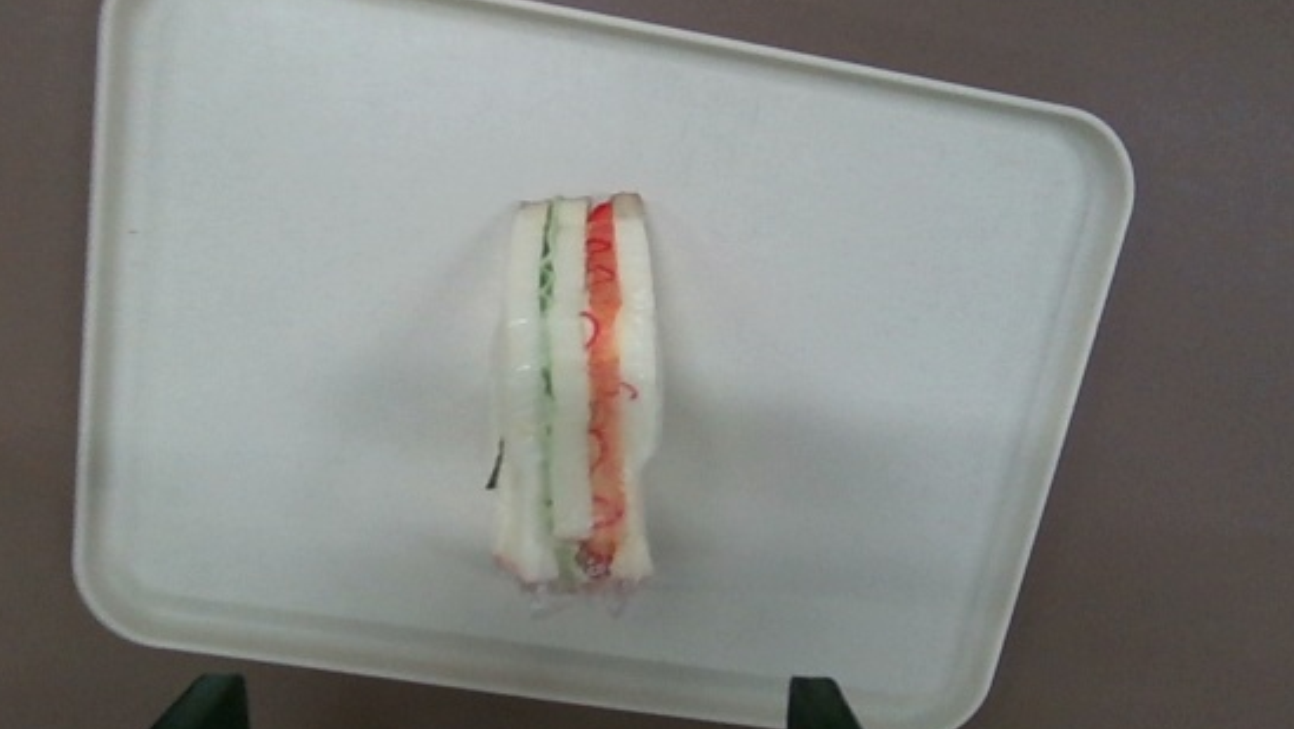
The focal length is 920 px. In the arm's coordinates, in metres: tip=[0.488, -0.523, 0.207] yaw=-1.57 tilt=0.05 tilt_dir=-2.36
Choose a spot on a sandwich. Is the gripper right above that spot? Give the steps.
Sandwich: at (583, 392)
Going straight down, the gripper lands at: (538, 453)
Error right in the image: about 0.015 m
Error up in the image: about 0.022 m
Image right, in the arm's axes = (cos(yaw), sin(yaw)) = (cos(-1.57), sin(-1.57)) = (0.001, -1.000)
Image up, in the arm's axes = (-sin(yaw), cos(yaw)) = (1.000, 0.001)
Move = error right * image right + error up * image up = 0.015 * (0.001, -1.000) + 0.022 * (1.000, 0.001) = (0.022, -0.015) m
Target = tip + move = (0.488, -0.523) + (0.022, -0.015) = (0.510, -0.538) m
Distance to move = sqrt(0.022^2 + (-0.015)^2) = 0.027 m
Lined up (within 0.02 m)? 0.027 >= 0.02, so no
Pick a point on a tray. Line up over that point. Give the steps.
Tray: at (258, 173)
Going straight down, the gripper lands at: (538, 453)
Error right in the image: about -0.102 m
Error up in the image: about 0.098 m
Image right, in the arm's axes = (cos(yaw), sin(yaw)) = (cos(-1.57), sin(-1.57)) = (0.001, -1.000)
Image up, in the arm's axes = (-sin(yaw), cos(yaw)) = (1.000, 0.001)
Move = error right * image right + error up * image up = -0.102 * (0.001, -1.000) + 0.098 * (1.000, 0.001) = (0.098, 0.102) m
Target = tip + move = (0.488, -0.523) + (0.098, 0.102) = (0.586, -0.421) m
Distance to move = sqrt(0.098^2 + 0.102^2) = 0.141 m
Lined up already (within 0.02 m)? 0.141 >= 0.02, so no
